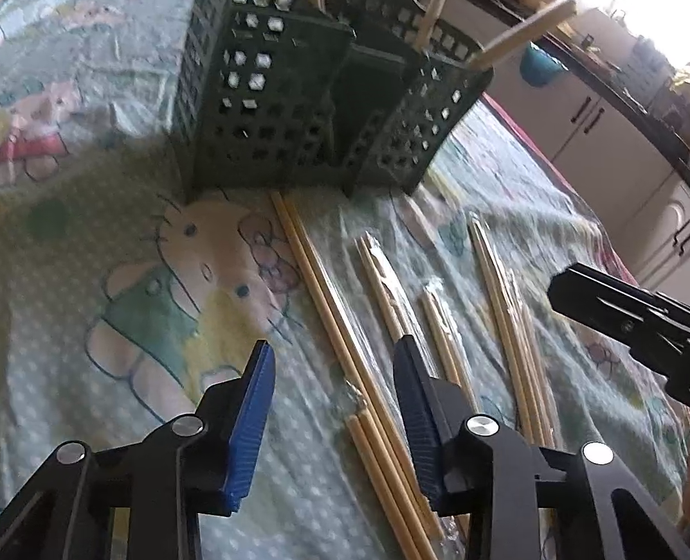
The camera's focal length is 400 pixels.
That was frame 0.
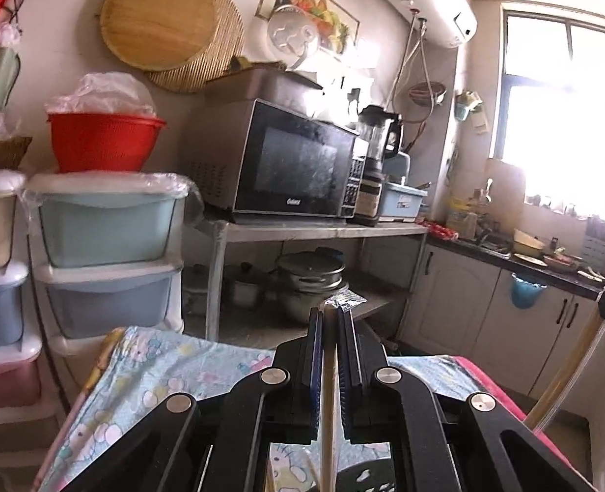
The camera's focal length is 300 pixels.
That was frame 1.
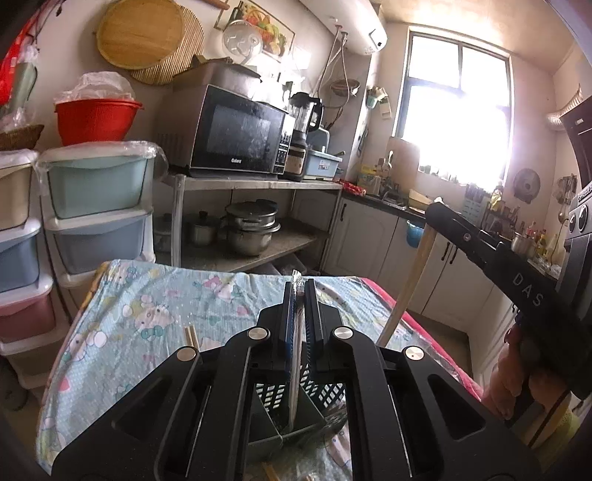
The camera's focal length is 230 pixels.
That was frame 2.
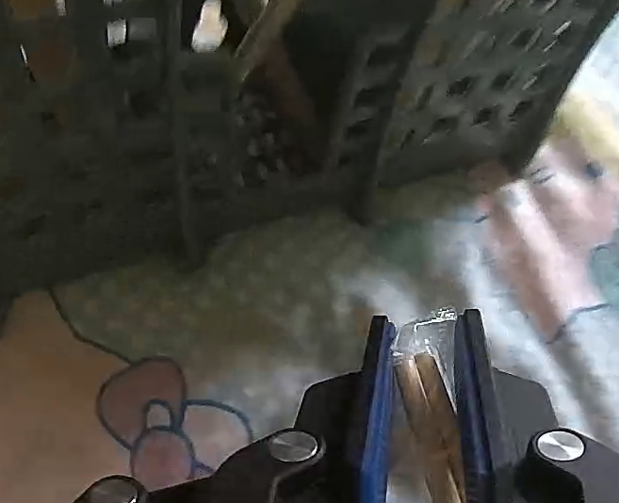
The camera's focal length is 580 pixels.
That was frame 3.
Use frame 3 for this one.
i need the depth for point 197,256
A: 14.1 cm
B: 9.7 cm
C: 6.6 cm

A

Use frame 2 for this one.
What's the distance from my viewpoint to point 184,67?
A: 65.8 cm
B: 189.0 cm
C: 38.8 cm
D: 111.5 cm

A

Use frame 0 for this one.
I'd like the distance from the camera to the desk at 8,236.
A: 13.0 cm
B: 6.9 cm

A

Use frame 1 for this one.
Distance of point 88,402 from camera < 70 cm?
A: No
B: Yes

B

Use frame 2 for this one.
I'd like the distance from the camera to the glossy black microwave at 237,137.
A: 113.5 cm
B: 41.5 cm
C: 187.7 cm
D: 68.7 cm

D

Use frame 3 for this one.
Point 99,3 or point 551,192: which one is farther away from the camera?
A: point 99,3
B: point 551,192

B

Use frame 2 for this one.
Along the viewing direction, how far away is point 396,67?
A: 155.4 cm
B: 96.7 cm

A

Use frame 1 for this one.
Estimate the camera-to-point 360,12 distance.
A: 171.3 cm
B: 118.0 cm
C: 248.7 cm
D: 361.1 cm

B

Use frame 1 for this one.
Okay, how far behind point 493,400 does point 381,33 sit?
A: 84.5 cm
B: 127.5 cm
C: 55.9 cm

B

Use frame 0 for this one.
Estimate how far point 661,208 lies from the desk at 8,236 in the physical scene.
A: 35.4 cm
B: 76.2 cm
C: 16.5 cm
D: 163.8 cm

D

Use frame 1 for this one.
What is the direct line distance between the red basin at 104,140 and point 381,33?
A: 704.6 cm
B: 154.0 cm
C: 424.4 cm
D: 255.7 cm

B

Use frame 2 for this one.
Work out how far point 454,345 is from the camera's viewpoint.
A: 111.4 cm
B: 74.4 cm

A

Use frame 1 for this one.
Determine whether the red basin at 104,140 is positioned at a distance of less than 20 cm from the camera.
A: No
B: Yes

A

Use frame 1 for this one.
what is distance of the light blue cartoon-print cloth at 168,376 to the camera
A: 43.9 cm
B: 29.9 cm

A

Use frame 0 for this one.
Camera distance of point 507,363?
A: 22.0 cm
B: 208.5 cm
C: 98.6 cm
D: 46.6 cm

A

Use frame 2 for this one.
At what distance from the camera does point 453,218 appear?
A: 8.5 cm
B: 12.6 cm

B

